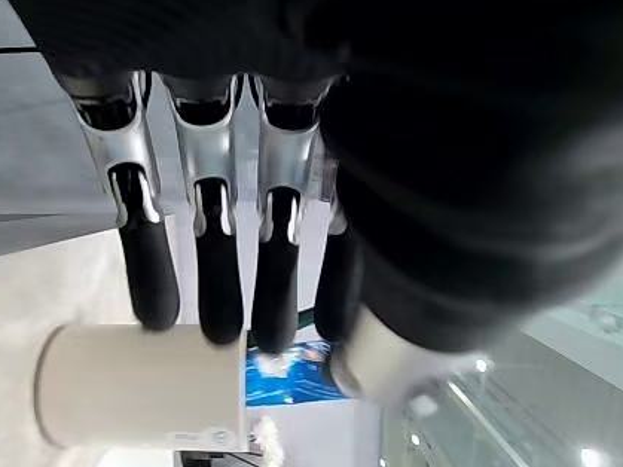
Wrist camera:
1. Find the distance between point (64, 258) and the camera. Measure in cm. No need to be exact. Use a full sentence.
The depth of point (64, 258) is 29cm.
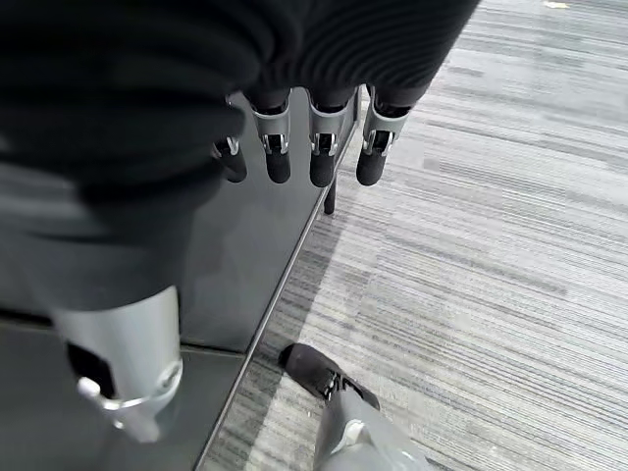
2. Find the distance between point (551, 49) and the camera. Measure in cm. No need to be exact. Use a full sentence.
The depth of point (551, 49) is 85cm.
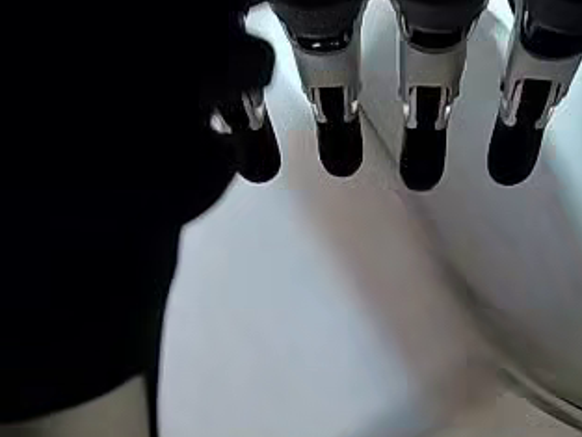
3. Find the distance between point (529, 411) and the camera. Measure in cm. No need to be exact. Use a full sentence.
The depth of point (529, 411) is 105cm.
